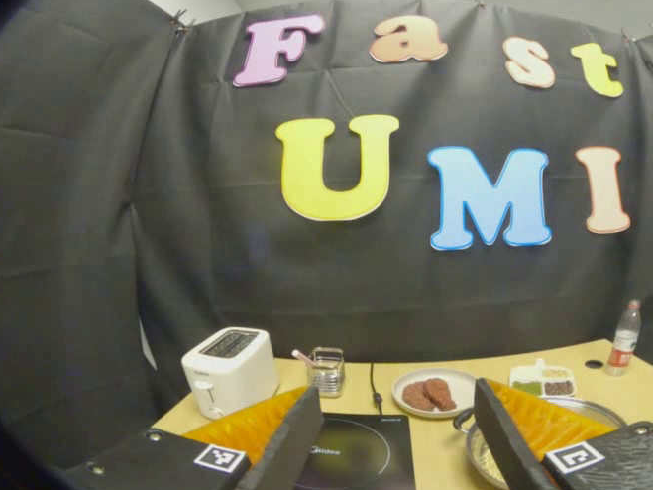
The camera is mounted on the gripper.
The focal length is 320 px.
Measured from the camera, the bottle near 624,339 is 50.2 centimeters away.
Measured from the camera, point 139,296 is 102.6 centimeters away.
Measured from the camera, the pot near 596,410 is 37.0 centimeters away.
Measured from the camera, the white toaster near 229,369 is 55.7 centimeters away.
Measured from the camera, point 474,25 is 79.0 centimeters away.
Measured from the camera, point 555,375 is 60.6 centimeters away.
